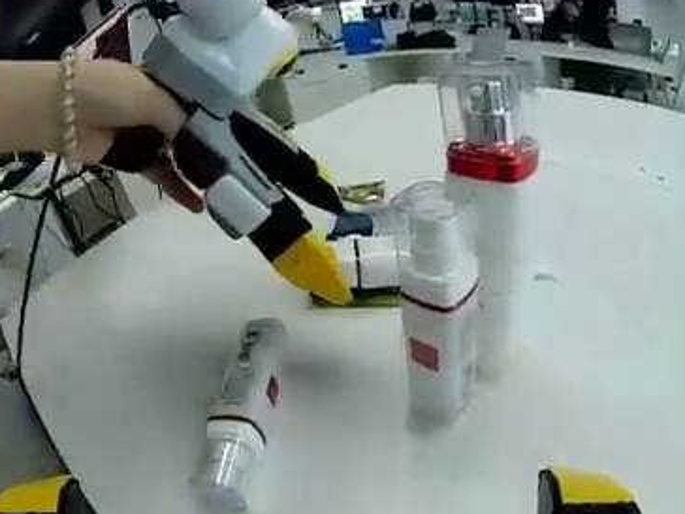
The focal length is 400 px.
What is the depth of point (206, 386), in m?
0.267
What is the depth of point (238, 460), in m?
0.187
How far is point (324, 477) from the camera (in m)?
0.194
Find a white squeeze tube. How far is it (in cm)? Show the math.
Pixel: (243, 409)
Endpoints: (215, 401), (274, 422)
Size in the image = √((274 − 215)² + (422 − 401)²) = 63 px
True size ≈ 3.4 cm
Depth = focal length × true size / size in the image = 400 × 3.4 / 63 = 21.6 cm
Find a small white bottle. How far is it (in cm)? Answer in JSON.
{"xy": [439, 277], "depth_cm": 14.5}
